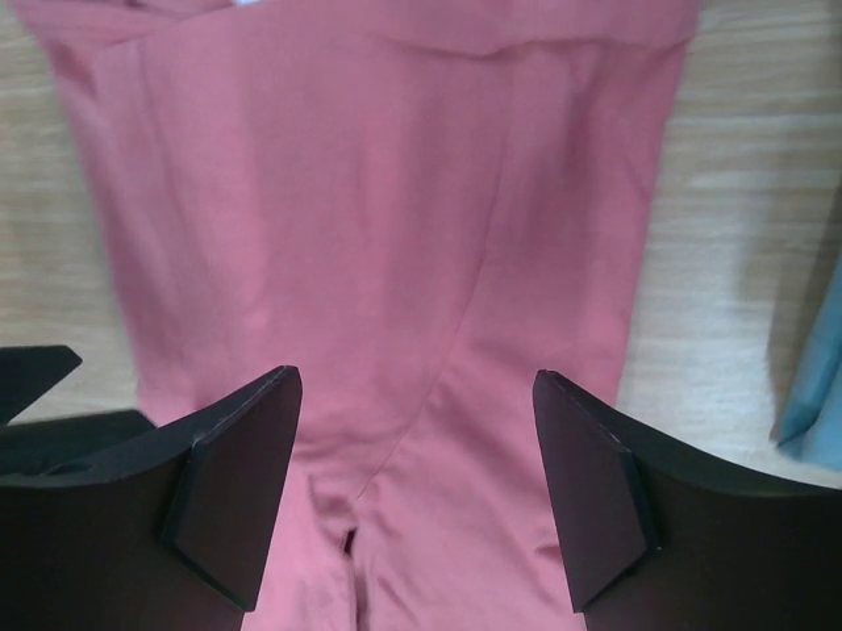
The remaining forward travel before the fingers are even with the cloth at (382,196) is 8.9 cm.
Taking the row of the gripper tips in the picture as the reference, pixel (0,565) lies below it.
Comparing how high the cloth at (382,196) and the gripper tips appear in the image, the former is higher.
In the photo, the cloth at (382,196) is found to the left of the gripper.
